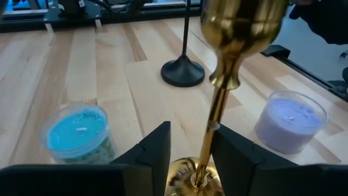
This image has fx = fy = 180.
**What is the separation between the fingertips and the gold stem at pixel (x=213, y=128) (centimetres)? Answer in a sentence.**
The distance separating the gold stem at pixel (x=213, y=128) from the fingertips is 2.5 cm.

